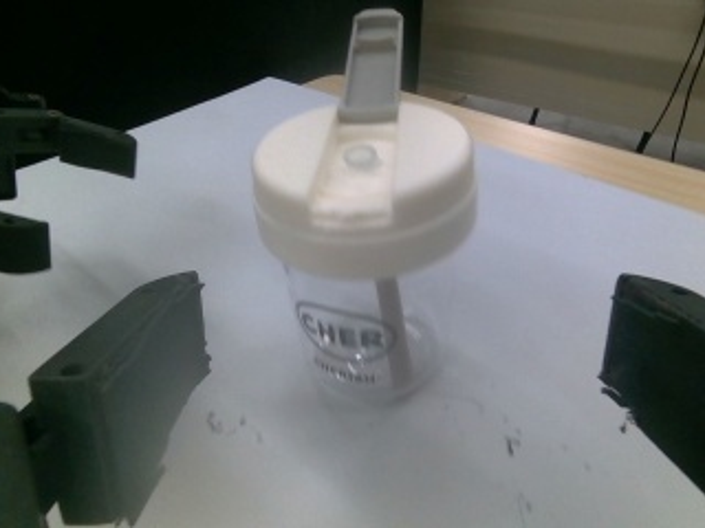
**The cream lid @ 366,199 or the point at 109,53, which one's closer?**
cream lid @ 366,199

